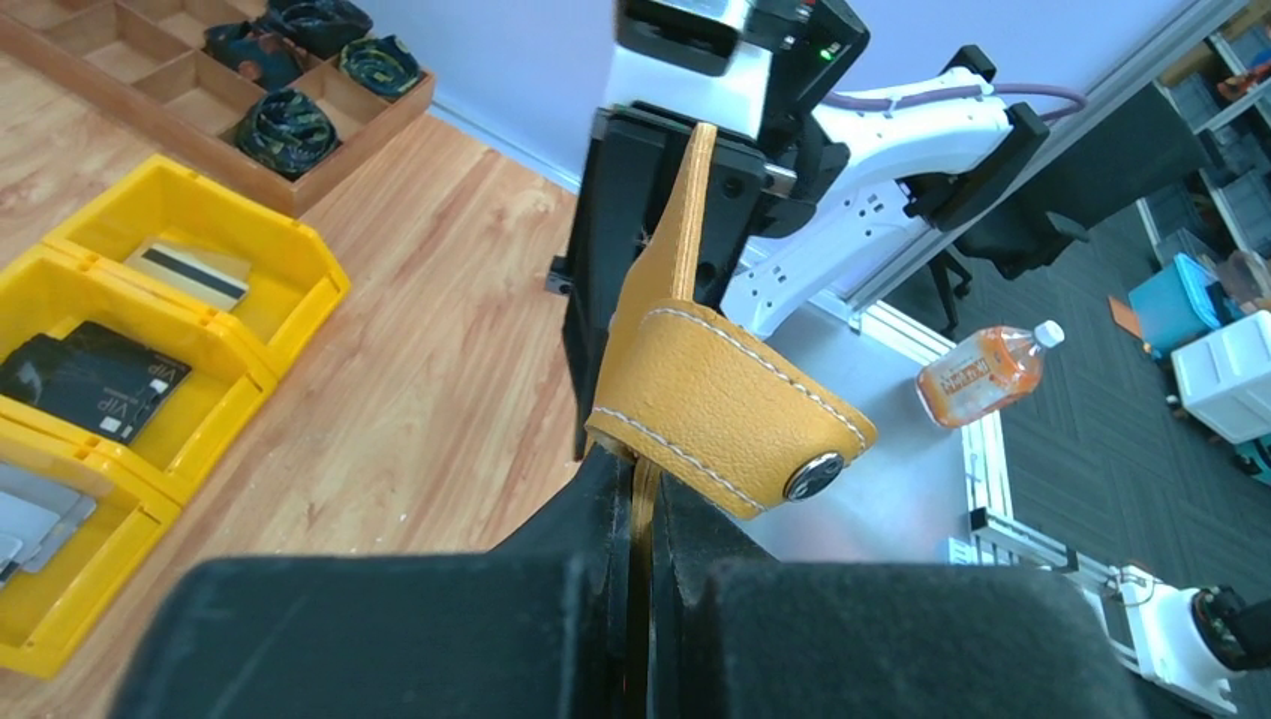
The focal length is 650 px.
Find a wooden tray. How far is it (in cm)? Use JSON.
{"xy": [117, 48], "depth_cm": 65.6}
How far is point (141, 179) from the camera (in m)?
0.526
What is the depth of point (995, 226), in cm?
223.0
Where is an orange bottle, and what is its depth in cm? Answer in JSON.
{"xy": [986, 373], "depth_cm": 85.9}
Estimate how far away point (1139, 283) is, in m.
3.793
